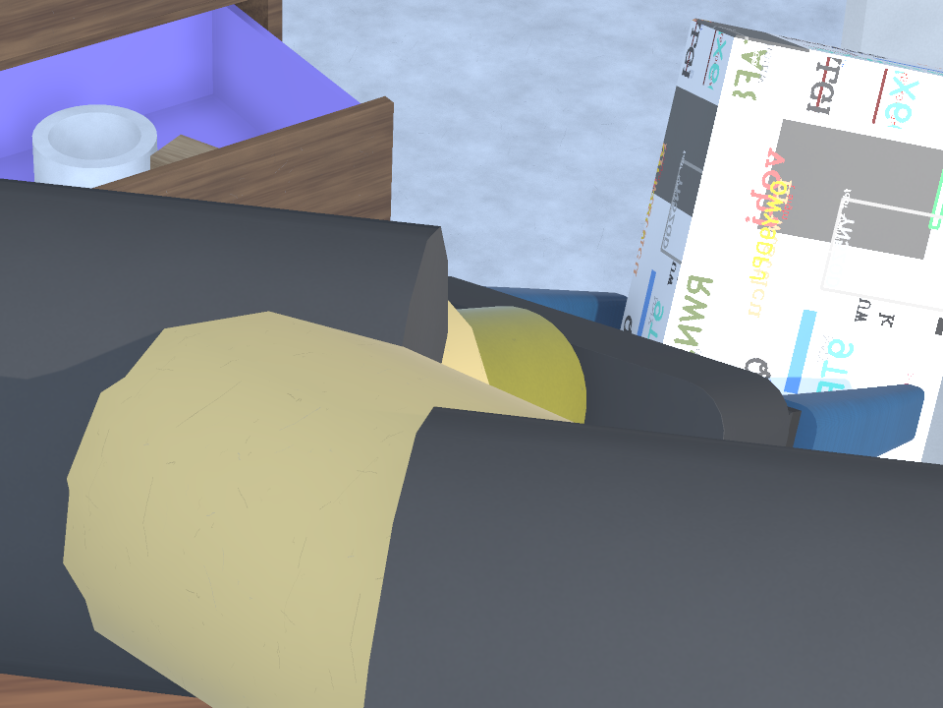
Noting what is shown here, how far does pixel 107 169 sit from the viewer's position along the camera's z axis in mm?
2347

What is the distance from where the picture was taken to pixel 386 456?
0.465 metres

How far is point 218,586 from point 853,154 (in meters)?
0.346

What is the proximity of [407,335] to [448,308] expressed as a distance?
0.082 metres

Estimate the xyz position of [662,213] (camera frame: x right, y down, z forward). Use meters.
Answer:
(0.052, -0.038, 0.796)

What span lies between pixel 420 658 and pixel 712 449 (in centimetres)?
6.2

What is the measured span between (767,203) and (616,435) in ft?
1.152

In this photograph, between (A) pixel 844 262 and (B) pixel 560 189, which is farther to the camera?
(B) pixel 560 189

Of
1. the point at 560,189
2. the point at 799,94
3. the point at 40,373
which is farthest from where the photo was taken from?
the point at 560,189

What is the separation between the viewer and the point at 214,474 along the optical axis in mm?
485

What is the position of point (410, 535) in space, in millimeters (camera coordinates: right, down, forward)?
(-9, 25, 403)

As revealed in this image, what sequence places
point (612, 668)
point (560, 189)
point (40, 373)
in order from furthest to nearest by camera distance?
point (560, 189)
point (40, 373)
point (612, 668)

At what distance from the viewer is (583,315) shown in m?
0.794

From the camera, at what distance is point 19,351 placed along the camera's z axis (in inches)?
20.38

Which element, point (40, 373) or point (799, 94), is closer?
point (40, 373)

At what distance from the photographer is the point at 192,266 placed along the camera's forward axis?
527 millimetres

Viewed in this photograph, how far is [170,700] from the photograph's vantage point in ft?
3.841

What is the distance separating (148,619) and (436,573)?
0.111 meters

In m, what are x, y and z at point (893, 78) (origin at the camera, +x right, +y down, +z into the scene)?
(0.113, -0.074, 0.776)

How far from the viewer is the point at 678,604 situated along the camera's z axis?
0.397 m

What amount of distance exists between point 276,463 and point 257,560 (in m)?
0.017

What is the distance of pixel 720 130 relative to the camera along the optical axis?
30.26 inches
